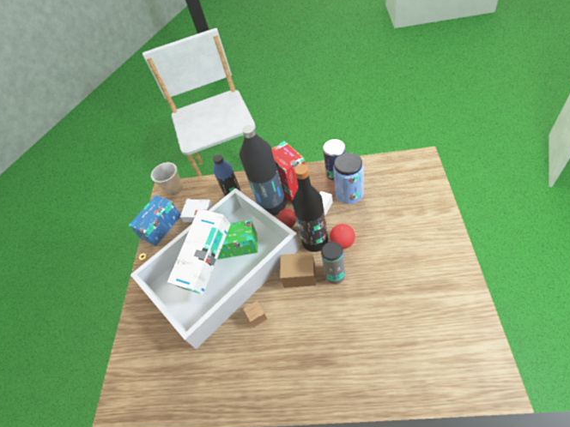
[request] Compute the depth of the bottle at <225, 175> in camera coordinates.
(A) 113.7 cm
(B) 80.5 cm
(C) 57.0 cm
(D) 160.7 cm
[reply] A
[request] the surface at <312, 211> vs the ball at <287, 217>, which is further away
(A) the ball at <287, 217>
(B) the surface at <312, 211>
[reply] A
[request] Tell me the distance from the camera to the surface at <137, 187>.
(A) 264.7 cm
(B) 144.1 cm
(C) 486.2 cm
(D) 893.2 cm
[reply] A
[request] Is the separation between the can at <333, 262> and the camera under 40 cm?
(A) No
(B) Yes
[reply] A
